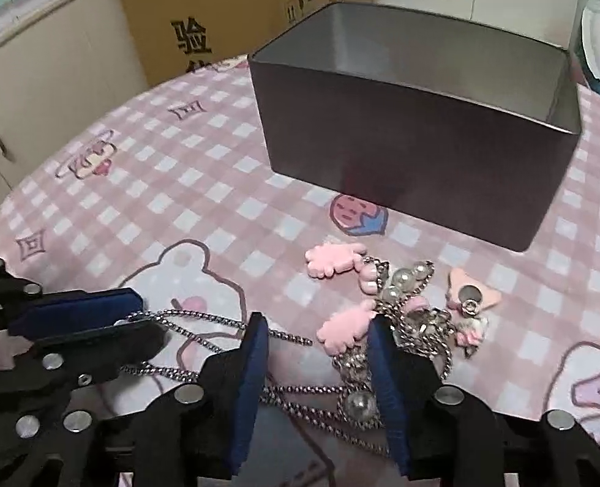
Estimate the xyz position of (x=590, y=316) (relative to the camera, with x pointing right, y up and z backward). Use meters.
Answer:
(0.125, -0.033, -0.127)

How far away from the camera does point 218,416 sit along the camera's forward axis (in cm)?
7.6

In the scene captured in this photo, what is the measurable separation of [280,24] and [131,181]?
0.657 meters

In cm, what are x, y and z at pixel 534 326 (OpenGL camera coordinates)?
(9.4, -3.4, -13.0)

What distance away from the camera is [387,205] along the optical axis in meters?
0.177

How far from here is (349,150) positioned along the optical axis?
0.162 metres

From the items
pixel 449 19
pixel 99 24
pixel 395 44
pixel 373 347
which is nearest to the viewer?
pixel 373 347

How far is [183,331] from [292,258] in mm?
56

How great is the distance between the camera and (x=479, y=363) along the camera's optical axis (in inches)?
4.96

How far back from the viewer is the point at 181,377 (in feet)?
0.447

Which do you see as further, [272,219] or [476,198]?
[272,219]

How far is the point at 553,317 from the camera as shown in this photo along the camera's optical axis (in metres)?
0.131

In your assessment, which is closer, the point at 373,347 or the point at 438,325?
the point at 373,347

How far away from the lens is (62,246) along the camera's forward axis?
0.187 m

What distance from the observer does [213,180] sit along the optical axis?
0.666 feet

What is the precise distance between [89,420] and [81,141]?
254 millimetres

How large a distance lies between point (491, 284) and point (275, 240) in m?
0.097
